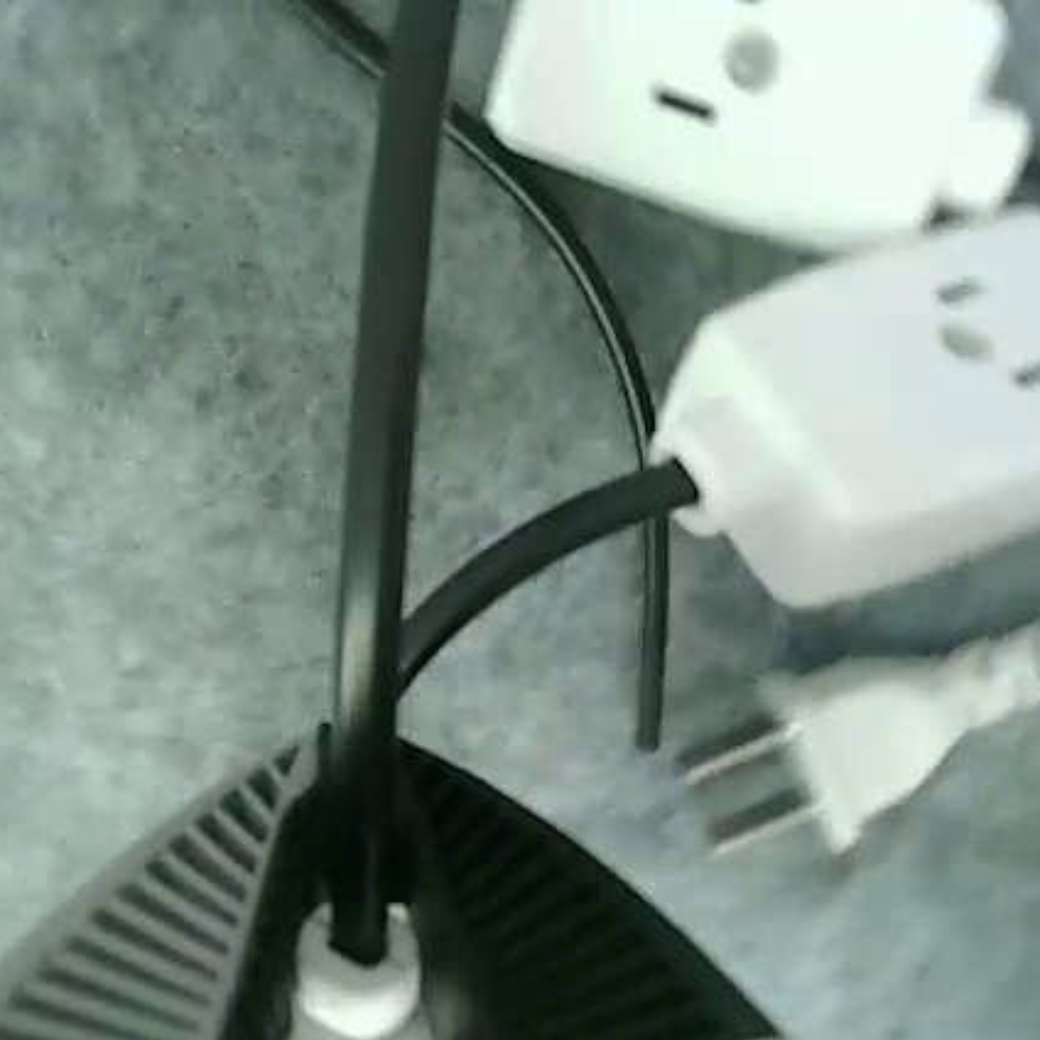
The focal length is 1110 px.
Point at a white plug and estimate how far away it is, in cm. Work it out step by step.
Position in the image: (815, 123)
Opposite edges: (491, 125), (1028, 125)
Apparent size = 1028 − 491 = 537 px
Physical size ≈ 5.5 cm
Depth = focal length × physical size ÷ apparent size = 1110 × 5.5 ÷ 537 = 11.4 cm
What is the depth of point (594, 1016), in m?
0.084
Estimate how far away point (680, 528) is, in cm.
14.6
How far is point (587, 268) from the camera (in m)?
0.136
